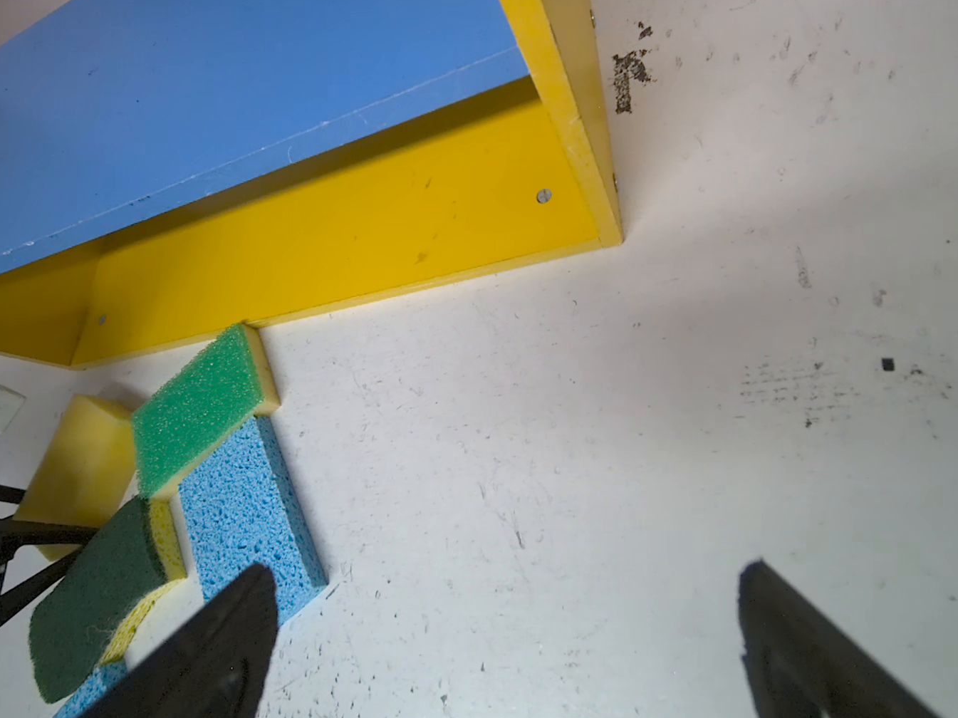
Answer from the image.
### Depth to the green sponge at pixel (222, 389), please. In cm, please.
34.1 centimeters.

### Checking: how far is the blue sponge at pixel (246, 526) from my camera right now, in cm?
30.3 centimeters.

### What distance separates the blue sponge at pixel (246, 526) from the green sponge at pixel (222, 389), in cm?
9.2 centimeters.

